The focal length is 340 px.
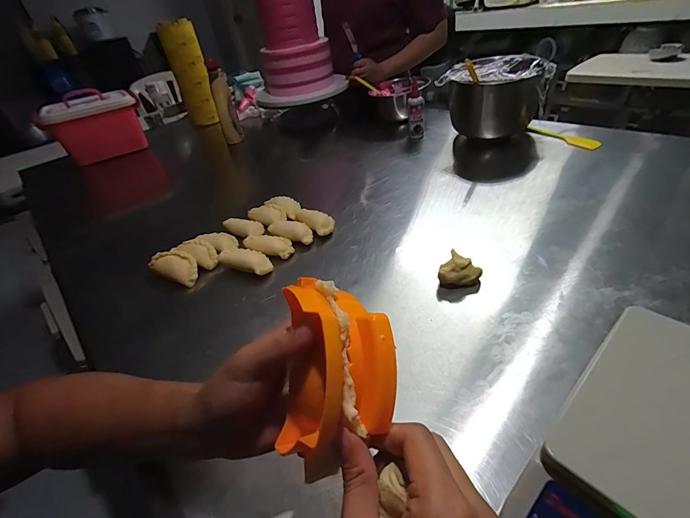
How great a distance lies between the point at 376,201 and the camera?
25.38 inches

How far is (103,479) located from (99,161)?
1.026 m

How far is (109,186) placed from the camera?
3.721ft

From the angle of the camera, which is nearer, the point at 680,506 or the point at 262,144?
the point at 680,506

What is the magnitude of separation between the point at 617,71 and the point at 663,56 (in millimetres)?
191

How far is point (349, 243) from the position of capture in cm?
54.6

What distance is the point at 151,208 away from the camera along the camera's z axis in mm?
1203

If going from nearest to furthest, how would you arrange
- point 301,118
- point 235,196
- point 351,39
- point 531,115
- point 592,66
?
1. point 531,115
2. point 351,39
3. point 301,118
4. point 235,196
5. point 592,66

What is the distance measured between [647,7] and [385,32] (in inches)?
74.54

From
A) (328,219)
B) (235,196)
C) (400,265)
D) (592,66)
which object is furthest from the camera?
(592,66)

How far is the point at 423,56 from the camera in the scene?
3.426 feet

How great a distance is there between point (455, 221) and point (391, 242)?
11.8 centimetres

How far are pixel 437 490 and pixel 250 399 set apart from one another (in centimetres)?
12.1

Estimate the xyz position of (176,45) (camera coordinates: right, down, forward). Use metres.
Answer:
(-0.553, -0.702, 1.101)

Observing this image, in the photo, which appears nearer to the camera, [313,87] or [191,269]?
[191,269]

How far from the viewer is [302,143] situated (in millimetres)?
1134

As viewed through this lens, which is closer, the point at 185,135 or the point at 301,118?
the point at 301,118

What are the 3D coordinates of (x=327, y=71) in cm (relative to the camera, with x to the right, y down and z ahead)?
(-5.0, -54.3, 97.2)

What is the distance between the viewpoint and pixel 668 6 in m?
1.789

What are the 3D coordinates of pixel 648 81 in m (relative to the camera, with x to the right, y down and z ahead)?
(1.474, -0.860, 1.627)

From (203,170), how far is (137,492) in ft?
3.510

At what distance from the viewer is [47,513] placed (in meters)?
1.013

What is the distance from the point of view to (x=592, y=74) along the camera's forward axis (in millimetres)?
1794
